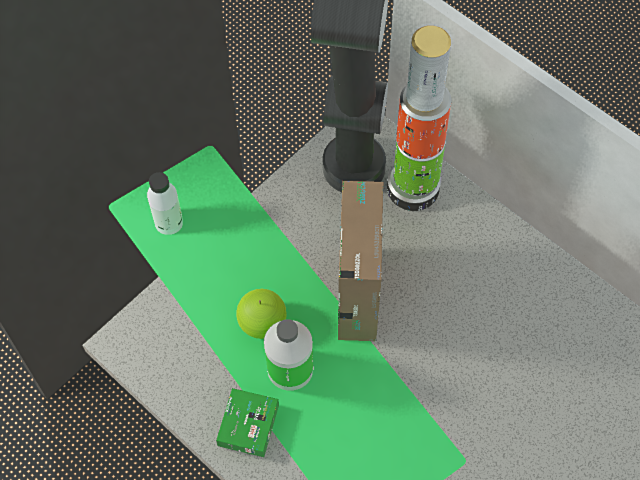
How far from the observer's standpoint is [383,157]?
1878mm

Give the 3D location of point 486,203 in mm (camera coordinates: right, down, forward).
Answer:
(269, -59, 1876)

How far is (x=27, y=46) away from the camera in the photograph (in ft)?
5.884

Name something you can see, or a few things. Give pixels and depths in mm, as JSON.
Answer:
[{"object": "can", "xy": [422, 128], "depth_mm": 1669}]

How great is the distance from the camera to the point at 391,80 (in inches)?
80.86

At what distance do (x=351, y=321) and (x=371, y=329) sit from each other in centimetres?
4.0

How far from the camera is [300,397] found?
67.75 inches

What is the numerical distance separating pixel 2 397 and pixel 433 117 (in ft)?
4.638

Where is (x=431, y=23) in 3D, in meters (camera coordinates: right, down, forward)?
(0.177, -0.343, 1.839)

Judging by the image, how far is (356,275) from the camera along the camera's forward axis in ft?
5.187

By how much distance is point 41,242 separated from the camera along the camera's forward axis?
218.3cm

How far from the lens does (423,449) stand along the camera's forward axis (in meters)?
1.681

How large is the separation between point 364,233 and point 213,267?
1.040 ft

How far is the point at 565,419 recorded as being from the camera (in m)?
1.701

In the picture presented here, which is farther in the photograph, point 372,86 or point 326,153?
point 326,153

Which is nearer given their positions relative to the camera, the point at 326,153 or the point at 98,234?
the point at 326,153

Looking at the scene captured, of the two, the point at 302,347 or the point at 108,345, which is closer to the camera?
the point at 302,347

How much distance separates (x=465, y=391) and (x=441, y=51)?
51.2 centimetres
